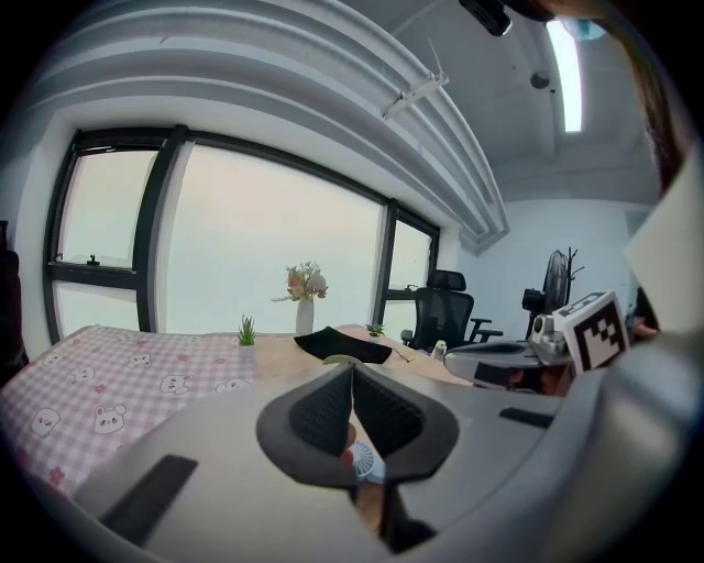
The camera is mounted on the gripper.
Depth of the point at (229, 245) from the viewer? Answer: About 84.6 centimeters
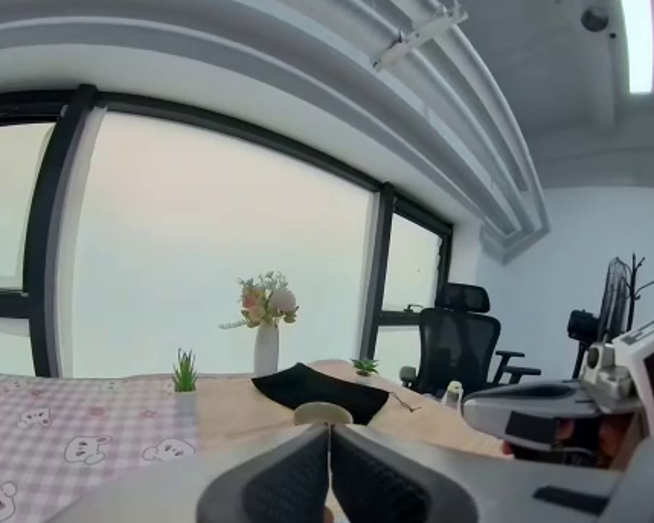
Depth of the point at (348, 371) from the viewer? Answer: About 78.2 centimeters
